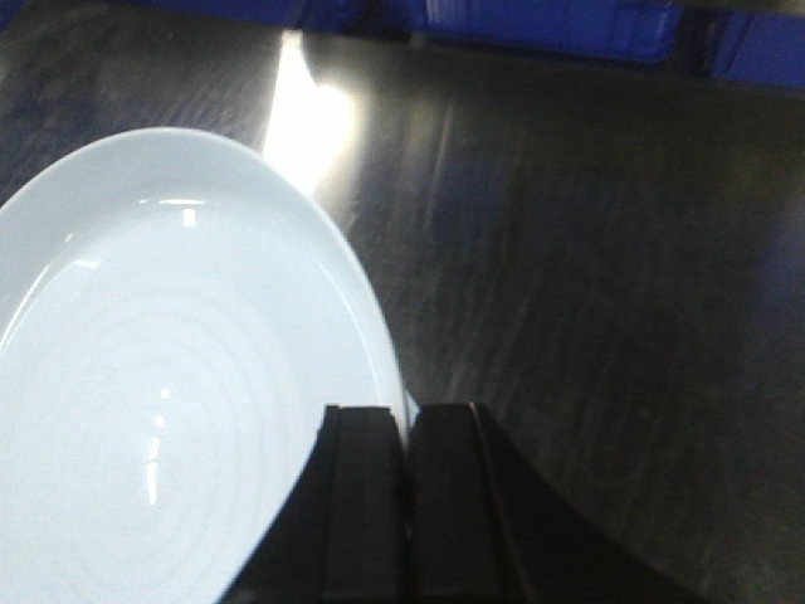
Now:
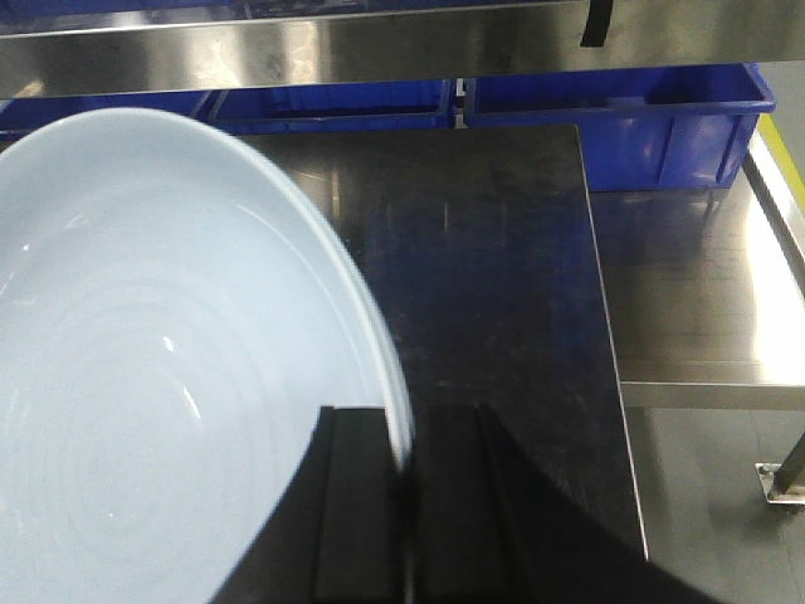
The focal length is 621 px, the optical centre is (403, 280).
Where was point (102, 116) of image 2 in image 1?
moved
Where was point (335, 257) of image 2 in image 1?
moved
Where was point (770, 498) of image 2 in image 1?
out of view
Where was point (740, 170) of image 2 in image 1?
out of view
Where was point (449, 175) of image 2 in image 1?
out of view
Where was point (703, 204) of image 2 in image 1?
out of view
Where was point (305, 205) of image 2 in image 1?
moved
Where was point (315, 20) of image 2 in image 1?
out of view
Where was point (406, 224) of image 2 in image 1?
[772, 333]
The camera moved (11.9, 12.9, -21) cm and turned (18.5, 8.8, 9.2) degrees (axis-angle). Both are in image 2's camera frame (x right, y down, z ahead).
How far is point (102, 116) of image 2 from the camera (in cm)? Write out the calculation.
Match in image 1: it moved, so can't triangulate
Depth by eye ≈ 14.8 cm
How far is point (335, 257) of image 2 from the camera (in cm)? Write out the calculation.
Match in image 1: it moved, so can't triangulate
Depth by eye ≈ 12.4 cm
